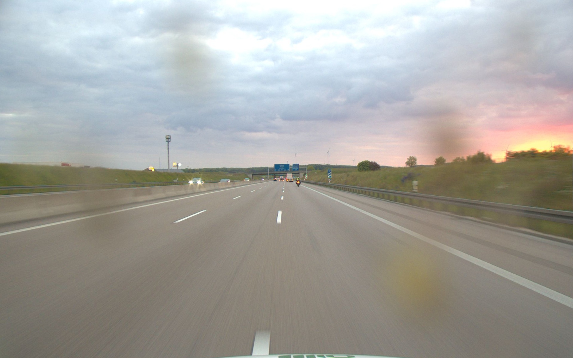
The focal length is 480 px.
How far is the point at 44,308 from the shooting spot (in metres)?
5.53

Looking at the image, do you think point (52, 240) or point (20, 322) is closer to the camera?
point (20, 322)

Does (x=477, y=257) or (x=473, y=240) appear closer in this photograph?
(x=477, y=257)

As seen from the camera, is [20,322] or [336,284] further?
[336,284]

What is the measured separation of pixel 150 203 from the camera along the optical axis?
26437 mm

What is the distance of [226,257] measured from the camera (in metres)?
9.07

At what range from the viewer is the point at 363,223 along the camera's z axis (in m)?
16.0

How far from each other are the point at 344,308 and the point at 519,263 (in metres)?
4.56

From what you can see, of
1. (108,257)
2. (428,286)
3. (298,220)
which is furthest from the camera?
(298,220)

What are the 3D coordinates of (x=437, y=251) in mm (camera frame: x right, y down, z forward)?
(2996, 1483, 9868)

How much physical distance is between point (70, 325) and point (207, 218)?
1255 centimetres

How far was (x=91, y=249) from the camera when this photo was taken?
32.7ft

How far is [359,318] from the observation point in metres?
5.23

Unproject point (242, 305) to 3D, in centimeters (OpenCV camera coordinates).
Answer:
(-57, 146, 568)

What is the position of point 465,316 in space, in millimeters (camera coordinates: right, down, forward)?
(1910, 1470, 5286)

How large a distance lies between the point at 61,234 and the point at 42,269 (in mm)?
4984

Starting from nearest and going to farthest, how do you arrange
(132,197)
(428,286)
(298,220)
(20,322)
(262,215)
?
1. (20,322)
2. (428,286)
3. (298,220)
4. (262,215)
5. (132,197)

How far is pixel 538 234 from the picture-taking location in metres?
13.0

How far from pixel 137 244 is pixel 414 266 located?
19.9ft

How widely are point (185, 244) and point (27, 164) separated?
61.3 m

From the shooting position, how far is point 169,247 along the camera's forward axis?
10.3 metres

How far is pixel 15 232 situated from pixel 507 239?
12.7m

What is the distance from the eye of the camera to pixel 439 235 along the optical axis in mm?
12659
